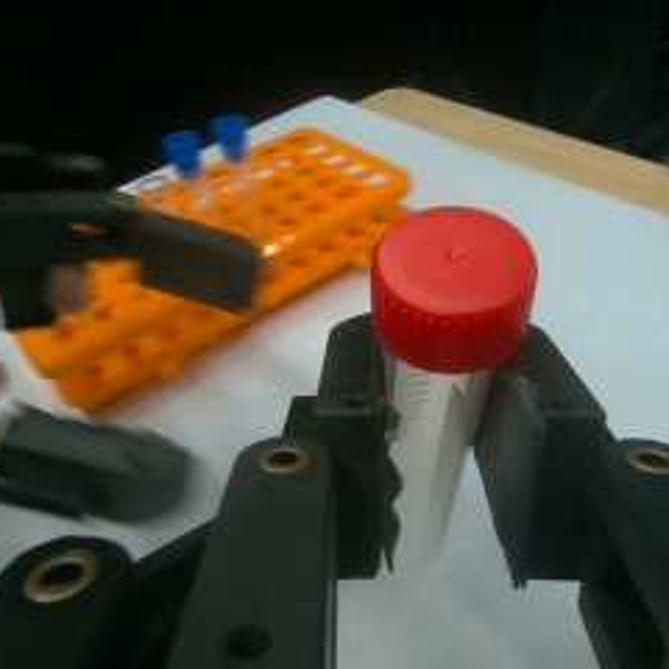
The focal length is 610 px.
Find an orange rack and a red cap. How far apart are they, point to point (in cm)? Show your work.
Orange rack: pixel (319, 207), depth: about 37.3 cm
Red cap: pixel (452, 257), depth: about 7.9 cm
Offset across the image: about 8.0 cm
Depth offset = 37.3 - 7.9 = 29.4 cm
Straight-line distance = sqrt(offset across the image^2 + depth offset^2) = sqrt(8.0^2 + 29.4^2) = 30.5 cm
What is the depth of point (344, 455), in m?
0.08
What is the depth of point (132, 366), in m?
0.32
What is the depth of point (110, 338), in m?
0.30
